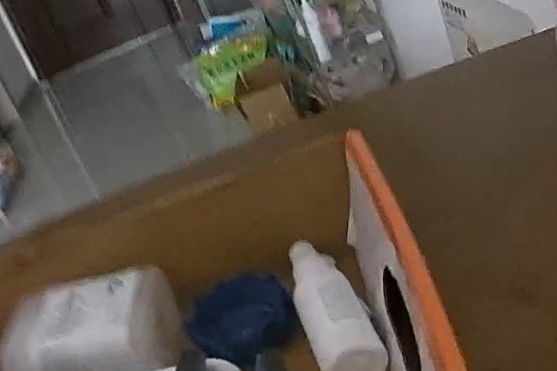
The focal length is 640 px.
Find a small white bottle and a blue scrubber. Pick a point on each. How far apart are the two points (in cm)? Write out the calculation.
Small white bottle: at (333, 314), depth ~ 27.3 cm
Blue scrubber: at (239, 318), depth ~ 30.8 cm
Difference across the image ~ 4.1 cm
Depth difference = 30.8 - 27.3 = 3.5 cm
Distance = sqrt(difference across the image**2 + depth difference**2) = sqrt(4.1**2 + 3.5**2) = 5.4 cm
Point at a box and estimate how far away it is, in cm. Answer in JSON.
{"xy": [406, 249], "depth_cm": 21.9}
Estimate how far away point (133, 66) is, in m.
4.08
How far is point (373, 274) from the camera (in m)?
0.28
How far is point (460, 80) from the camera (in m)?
0.48
